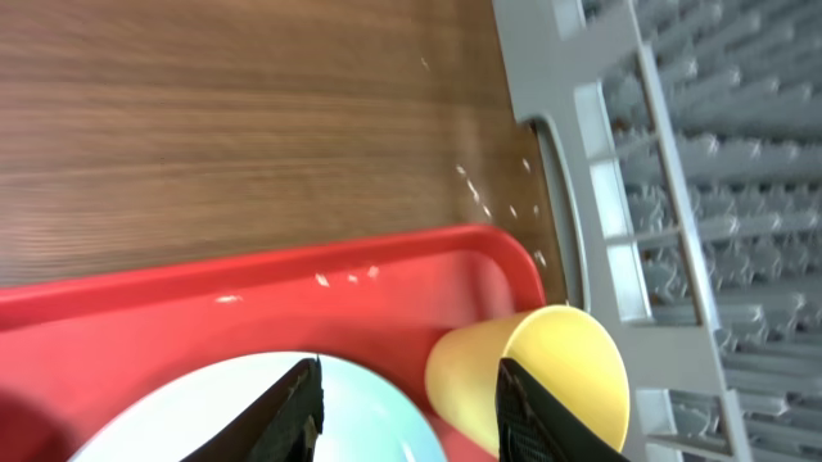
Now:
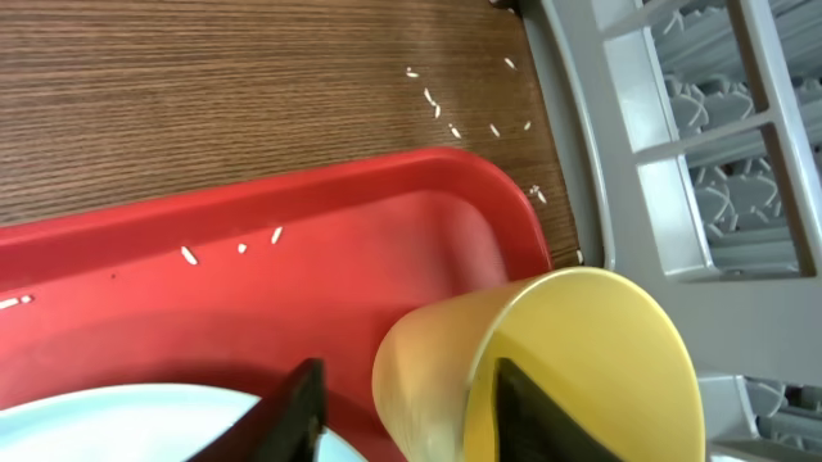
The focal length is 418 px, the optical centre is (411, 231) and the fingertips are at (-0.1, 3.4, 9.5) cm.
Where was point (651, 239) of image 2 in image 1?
[614, 296]
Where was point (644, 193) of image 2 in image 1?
[610, 266]
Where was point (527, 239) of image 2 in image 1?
[531, 288]
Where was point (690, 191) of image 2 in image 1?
[639, 268]
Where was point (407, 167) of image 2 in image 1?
[456, 235]
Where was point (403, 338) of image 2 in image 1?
[446, 347]
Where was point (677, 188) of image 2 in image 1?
[631, 265]
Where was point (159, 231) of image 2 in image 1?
[305, 264]
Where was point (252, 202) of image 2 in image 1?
[359, 250]
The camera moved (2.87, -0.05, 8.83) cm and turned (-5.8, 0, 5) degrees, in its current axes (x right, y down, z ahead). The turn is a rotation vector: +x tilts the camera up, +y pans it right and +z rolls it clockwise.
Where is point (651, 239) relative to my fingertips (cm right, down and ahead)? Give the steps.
Match in image 1: (614, 296)
Lens distortion: small
With the camera's turn undone = (614, 296) rotated by (5.8, 0, -5) degrees = (615, 236)
Parallax in x = 615 - 651 = -36 px
Pixels from centre = 615 - 411 = 204 px
Depth = (focal length * move right - pixels from centre * move ahead) / parallax = (418 * 2.87 - 204 * 8.83) / (-36) = (1199.66 - 1801.32) / (-36) = -601.66 / (-36) = 16.7 cm
Right of the camera = (x - centre x) * depth / focal length = (651 - 411) * 16.7 / 418 = 9.6 cm
Down from the camera = (y - centre y) * depth / focal length = (239 - 231) * 16.7 / 418 = 0.3 cm
Offset = (right, down, depth) - fingertips = (9.6, 0.3, 16.7) - (-0.1, 3.4, 9.5) = (9.7, -3.1, 7.2) cm
If I closed now, would that point be between the fingertips? no
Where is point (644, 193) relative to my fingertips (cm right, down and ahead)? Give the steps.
Match in image 1: (610, 266)
Lens distortion: small
With the camera's turn undone = (610, 266) rotated by (5.8, 0, -5) degrees = (610, 206)
Parallax in x = 610 - 644 = -34 px
Pixels from centre = 610 - 411 = 199 px
Depth = (focal length * move right - pixels from centre * move ahead) / parallax = (418 * 2.87 - 199 * 8.83) / (-34) = (1199.66 - 1757.17) / (-34) = -557.51 / (-34) = 16.4 cm
Right of the camera = (x - centre x) * depth / focal length = (644 - 411) * 16.4 / 418 = 9.1 cm
Down from the camera = (y - centre y) * depth / focal length = (193 - 231) * 16.4 / 418 = -1.5 cm
Offset = (right, down, depth) - fingertips = (9.1, -1.5, 16.4) - (-0.1, 3.4, 9.5) = (9.2, -4.9, 6.9) cm
If I closed now, would that point be between the fingertips? no
